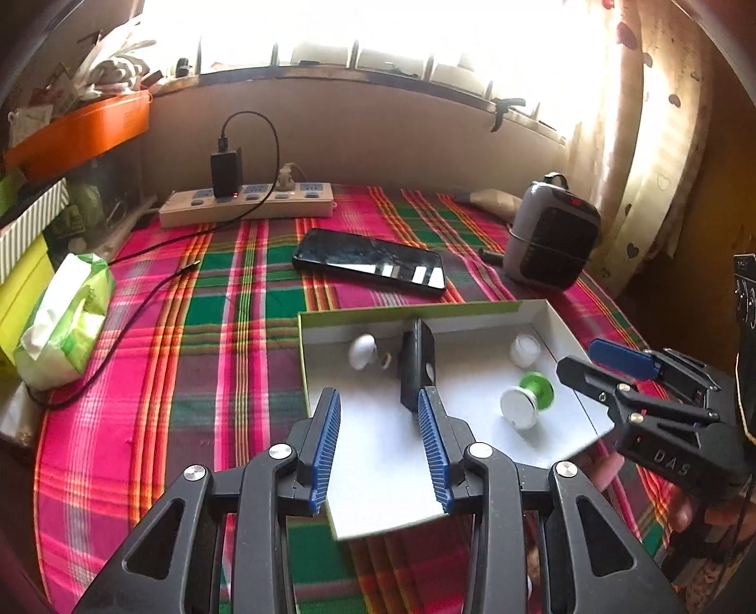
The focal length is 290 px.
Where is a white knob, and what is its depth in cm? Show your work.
Position in the image: (363, 352)
Edges: (349, 362), (375, 342)
Size in the image = √((375 - 349)² + (362 - 342)²) = 33 px
Real size ≈ 2.3 cm
Distance from the camera = focal length × real size / size in the image = 290 × 2.3 / 33 = 20.2 cm
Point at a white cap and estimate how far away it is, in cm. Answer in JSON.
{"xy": [525, 350], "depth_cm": 23.3}
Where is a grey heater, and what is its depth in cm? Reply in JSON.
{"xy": [551, 236], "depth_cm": 28.6}
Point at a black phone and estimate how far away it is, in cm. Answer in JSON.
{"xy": [369, 267], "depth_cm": 29.1}
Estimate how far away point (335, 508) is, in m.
0.141
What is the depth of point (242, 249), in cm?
30.1
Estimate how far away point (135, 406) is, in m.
0.153
